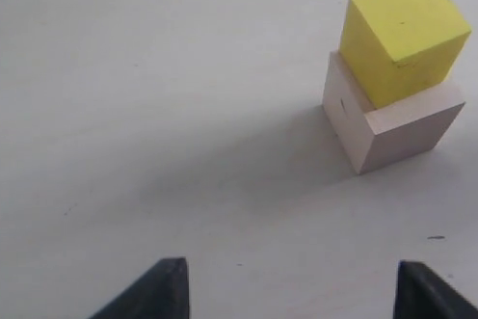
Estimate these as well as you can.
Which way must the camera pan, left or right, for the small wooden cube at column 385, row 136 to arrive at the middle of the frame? right
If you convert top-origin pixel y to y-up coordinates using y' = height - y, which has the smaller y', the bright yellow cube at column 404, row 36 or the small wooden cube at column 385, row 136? the small wooden cube
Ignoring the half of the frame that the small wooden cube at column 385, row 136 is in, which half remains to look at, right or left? left
